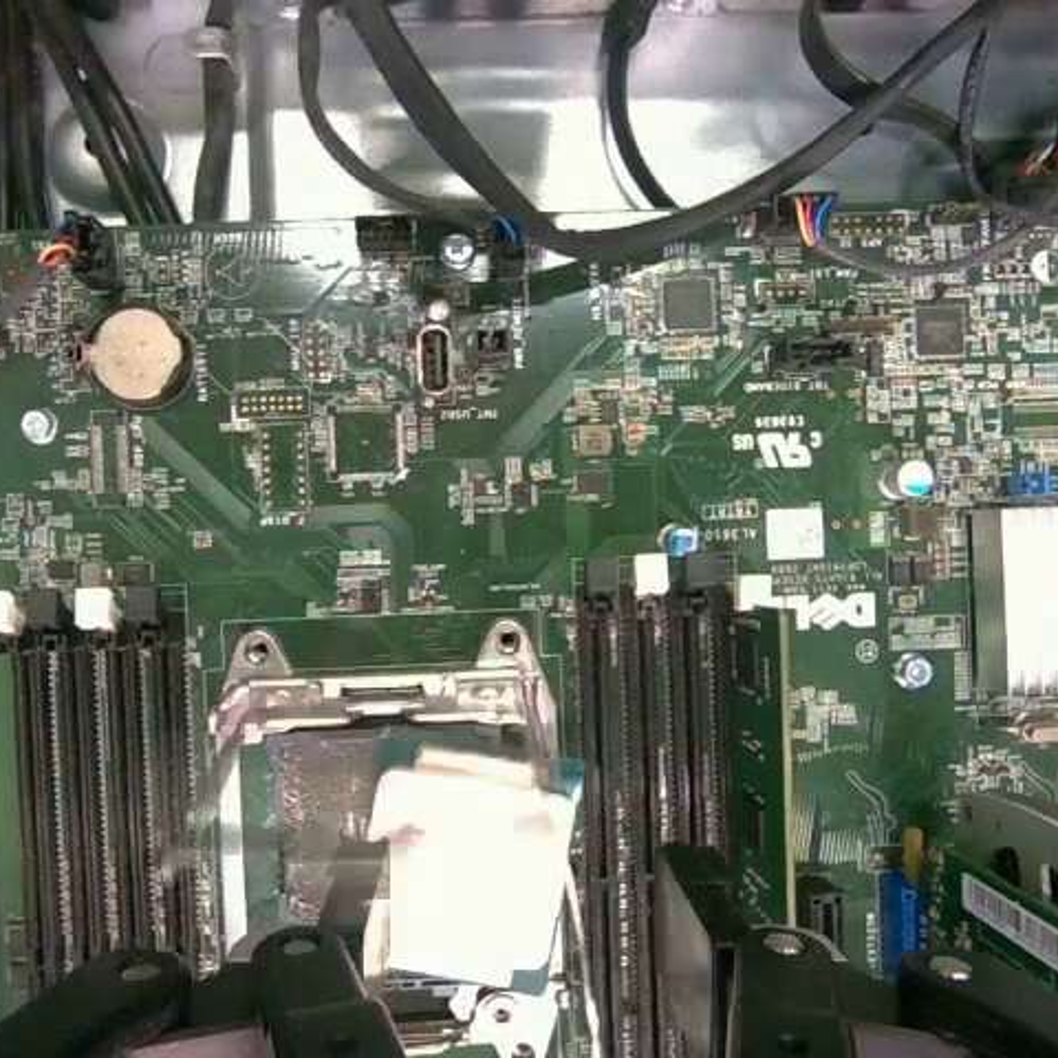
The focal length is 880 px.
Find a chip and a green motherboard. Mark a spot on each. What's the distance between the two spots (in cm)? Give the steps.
Chip: pixel (942, 325), depth ≈ 20.2 cm
Green motherboard: pixel (406, 441), depth ≈ 19.9 cm
Difference in the image plane ≈ 12.7 cm
Depth difference = 20.2 - 19.9 = 0.3 cm
Distance = √(difference in the image plane² + depth difference²) = √(12.7² + 0.3²) = 12.7 cm
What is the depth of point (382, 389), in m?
0.199
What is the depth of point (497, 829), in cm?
18.8
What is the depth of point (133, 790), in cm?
19.5
